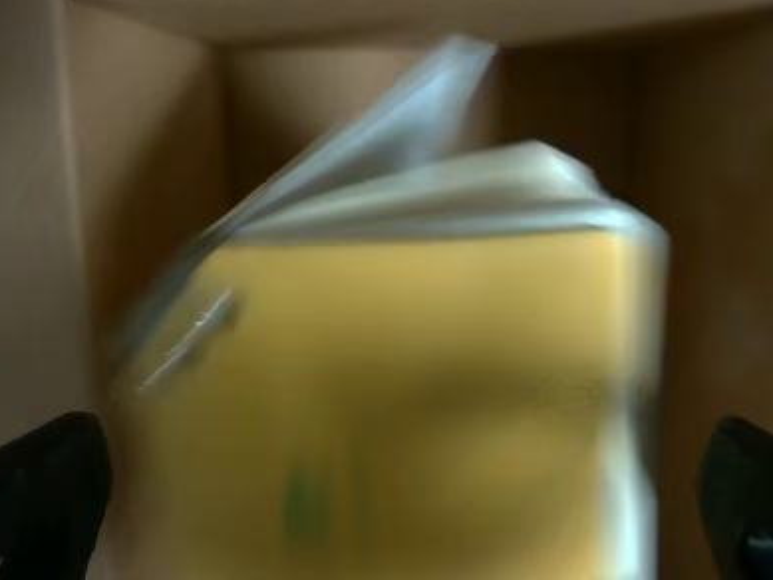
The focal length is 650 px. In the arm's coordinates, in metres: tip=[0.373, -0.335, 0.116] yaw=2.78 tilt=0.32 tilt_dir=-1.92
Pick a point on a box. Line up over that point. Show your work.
Box: pixel (24, 114)
Where the gripper would land: (396, 273)
Offset right in the picture ≈ -0.064 m
Offset up in the picture ≈ 0.050 m
Picture right, in the arm's axes = (cos(yaw), sin(yaw)) = (cos(2.78), sin(2.78)) = (-0.935, 0.354)
Picture up, in the arm's axes = (-sin(yaw), cos(yaw)) = (-0.354, -0.935)
Move = offset right × picture right + offset up × picture up = -0.064 × (-0.935, 0.354) + 0.050 × (-0.354, -0.935) = (0.042, -0.069) m
Target = tip + move = (0.373, -0.335) + (0.042, -0.069) = (0.415, -0.404) m
Length of the move = √(0.042² + (-0.069)²) = 0.081 m
Lined up before moving (within 0.02 m)? 0.081 ≥ 0.02, so no
